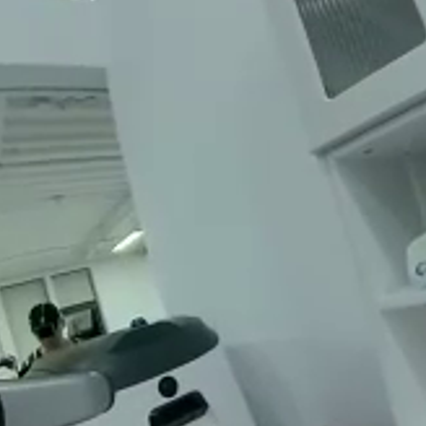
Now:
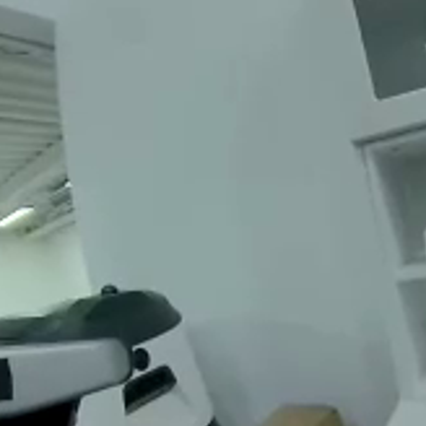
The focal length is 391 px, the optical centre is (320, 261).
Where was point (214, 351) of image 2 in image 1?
[262, 370]
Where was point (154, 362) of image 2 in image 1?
[183, 388]
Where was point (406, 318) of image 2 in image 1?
[402, 351]
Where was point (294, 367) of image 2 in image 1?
[334, 389]
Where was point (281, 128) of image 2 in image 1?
[290, 140]
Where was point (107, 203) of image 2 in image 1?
[166, 231]
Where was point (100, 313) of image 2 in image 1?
[127, 344]
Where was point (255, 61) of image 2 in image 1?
[258, 74]
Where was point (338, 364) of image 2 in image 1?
[374, 388]
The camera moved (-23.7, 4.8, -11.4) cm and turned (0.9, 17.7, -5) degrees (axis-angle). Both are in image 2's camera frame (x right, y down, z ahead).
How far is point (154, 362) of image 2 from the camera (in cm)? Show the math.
Match in image 1: (183, 388)
Lens distortion: too large to triangulate
Depth ≈ 88.9 cm
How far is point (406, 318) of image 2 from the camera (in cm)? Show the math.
Match in image 1: (402, 351)
Lens distortion: small
With the camera's turn undone = (402, 351) rotated by (-0.9, -17.7, 5) degrees = (272, 358)
Disparity in x = 272 - 406 = -134 px
Pixels from centre = 272 - 320 = -48 px
Depth = (focal length × move right - pixels from centre × move ahead) / disparity = (391 × (-23.7) - (-48) × (-11.4)) / (-134) = (-9266.7 - 547.2) / (-134) = -9813.9 / (-134) = 73.2 cm
